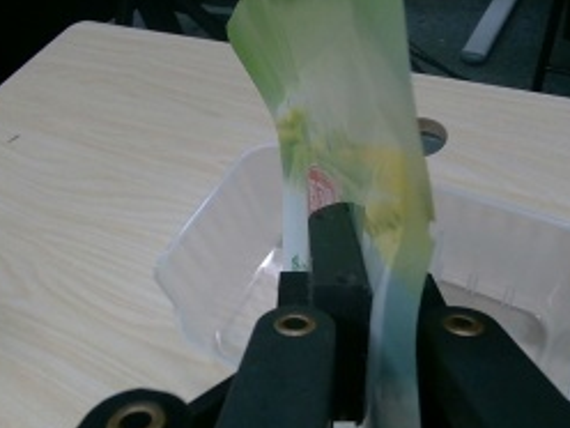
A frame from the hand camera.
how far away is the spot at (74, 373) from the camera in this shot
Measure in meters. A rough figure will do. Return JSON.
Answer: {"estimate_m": 0.39}
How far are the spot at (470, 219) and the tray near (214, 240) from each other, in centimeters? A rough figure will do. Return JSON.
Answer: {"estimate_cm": 17}
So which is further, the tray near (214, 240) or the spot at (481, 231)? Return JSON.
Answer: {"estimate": "tray near (214, 240)"}
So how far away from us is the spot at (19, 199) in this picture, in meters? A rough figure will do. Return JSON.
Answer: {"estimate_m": 0.53}
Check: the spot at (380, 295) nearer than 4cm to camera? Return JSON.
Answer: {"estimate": false}
